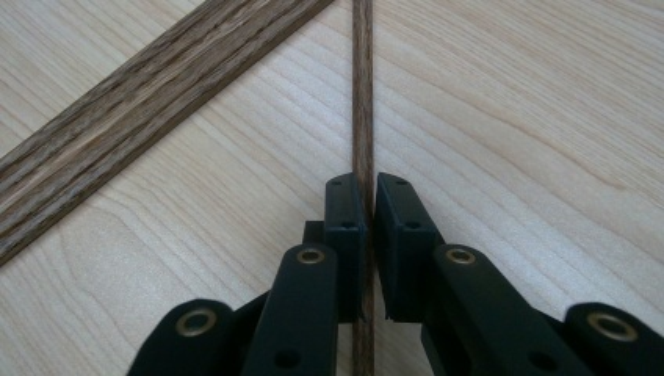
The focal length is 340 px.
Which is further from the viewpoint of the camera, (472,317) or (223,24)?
(223,24)

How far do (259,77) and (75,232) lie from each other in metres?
0.083

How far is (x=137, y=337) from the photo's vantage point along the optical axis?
102mm

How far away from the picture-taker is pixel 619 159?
12.0cm

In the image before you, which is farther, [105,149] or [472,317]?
[105,149]

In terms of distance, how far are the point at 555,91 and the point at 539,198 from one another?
0.146ft

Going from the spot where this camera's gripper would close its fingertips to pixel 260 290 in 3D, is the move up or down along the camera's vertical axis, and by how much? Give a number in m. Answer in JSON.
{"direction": "down", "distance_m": 0.026}

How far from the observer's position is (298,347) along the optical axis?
50 millimetres

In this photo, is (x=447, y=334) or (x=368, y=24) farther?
(x=368, y=24)

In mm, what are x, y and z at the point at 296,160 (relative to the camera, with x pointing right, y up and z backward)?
(-12, 9, -120)

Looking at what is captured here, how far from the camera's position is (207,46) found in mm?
128

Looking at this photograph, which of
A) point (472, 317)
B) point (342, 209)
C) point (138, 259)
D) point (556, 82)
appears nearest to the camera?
point (472, 317)

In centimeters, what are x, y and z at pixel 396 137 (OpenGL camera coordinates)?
(2.4, 1.8, -12.3)

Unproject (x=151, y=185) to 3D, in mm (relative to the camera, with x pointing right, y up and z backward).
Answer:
(-62, 1, -117)

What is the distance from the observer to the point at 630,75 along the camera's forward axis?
0.131m

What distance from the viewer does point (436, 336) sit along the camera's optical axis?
0.229ft

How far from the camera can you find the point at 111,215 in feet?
0.373

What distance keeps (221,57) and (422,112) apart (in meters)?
0.077

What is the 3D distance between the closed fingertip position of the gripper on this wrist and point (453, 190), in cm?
3.4

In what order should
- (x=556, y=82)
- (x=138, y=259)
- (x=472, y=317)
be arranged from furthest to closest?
(x=556, y=82)
(x=138, y=259)
(x=472, y=317)

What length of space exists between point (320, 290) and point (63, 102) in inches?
5.09

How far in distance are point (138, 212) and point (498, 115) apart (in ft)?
0.433

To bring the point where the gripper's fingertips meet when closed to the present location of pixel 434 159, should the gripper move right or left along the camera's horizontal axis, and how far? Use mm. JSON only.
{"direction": "right", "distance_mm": 27}

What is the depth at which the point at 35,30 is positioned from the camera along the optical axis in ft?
0.452

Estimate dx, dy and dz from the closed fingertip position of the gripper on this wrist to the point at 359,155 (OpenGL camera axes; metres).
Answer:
(0.001, 0.018, -0.007)

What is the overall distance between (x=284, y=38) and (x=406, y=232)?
0.098m

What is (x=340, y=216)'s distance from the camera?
3.11 inches
